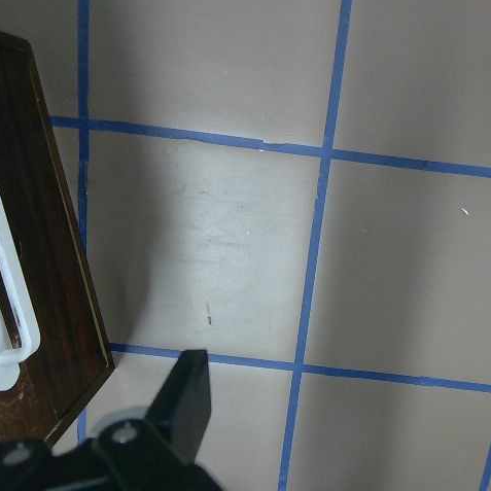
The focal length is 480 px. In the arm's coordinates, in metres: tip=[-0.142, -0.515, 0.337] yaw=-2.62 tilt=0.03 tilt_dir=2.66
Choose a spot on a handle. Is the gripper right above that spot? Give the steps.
Handle: at (2, 359)
Where the gripper would land: (331, 203)
Error right in the image ~ -0.238 m
Error up in the image ~ -0.080 m
Image right, in the arm's axes = (cos(yaw), sin(yaw)) = (cos(-2.62), sin(-2.62)) = (-0.867, -0.498)
Image up, in the arm's axes = (-sin(yaw), cos(yaw)) = (0.498, -0.867)
Move = error right * image right + error up * image up = -0.238 * (-0.867, -0.498) + (-0.080) * (0.498, -0.867) = (0.167, 0.188) m
New position = tip + move = (-0.142, -0.515) + (0.167, 0.188) = (0.025, -0.327) m
Length of the move = sqrt(0.167**2 + 0.188**2) = 0.251 m
Lined up (within 0.02 m)? 0.251 >= 0.02, so no
